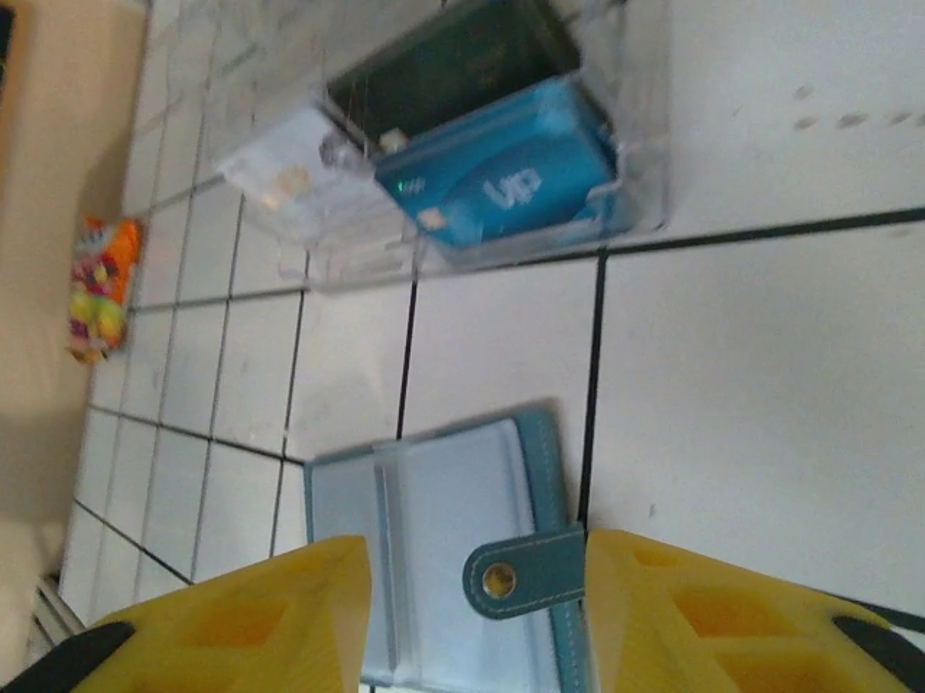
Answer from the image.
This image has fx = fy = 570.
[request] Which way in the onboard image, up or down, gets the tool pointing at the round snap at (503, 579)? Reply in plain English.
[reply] Down, as the camera sees it.
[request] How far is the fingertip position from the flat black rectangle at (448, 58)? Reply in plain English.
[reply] roughly 14.9 cm
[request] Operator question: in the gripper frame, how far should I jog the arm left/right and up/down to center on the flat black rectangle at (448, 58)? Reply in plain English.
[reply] In the gripper frame, pointing the fingers straight at the flat black rectangle at (448, 58) calls for a shift of 0.7 cm to the left and 7.5 cm up.
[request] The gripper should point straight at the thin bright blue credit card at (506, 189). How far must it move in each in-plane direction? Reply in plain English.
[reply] 1.3 cm to the right and 3.4 cm up to line up with the thin bright blue credit card at (506, 189).
